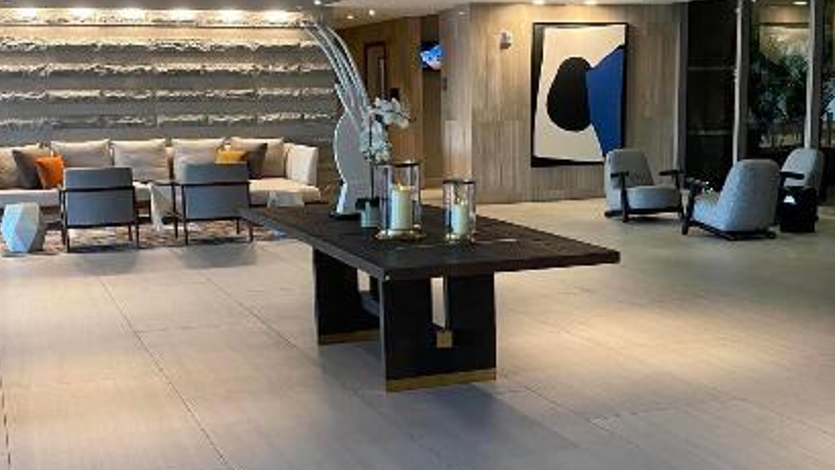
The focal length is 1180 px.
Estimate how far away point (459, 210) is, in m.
5.654
